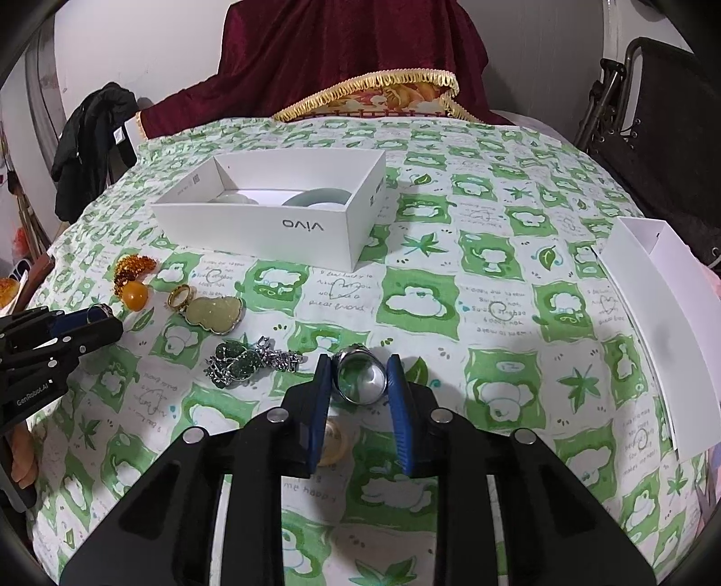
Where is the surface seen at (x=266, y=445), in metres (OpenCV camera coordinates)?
(-0.025, 0.041, 0.064)

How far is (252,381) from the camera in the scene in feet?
0.422

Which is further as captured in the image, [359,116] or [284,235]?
[359,116]

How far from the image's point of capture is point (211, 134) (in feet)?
1.435

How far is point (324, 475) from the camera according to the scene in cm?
9.7

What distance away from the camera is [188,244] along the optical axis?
0.678 feet

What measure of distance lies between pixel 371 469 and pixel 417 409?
0.042m

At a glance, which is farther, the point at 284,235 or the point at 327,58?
the point at 327,58

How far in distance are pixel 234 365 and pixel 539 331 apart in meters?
0.164

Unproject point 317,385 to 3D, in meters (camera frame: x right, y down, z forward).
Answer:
(-0.015, 0.033, 0.098)

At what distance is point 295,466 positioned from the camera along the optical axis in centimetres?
6.4

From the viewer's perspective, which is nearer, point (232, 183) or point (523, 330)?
point (523, 330)

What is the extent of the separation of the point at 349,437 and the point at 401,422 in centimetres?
4.2

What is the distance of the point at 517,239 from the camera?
18.2 cm

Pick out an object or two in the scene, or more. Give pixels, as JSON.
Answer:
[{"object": "white lid", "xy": [662, 315]}, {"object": "cream ring", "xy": [333, 443]}]

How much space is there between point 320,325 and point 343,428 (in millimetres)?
58

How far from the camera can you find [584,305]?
0.138 m

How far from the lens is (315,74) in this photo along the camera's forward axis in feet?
1.215
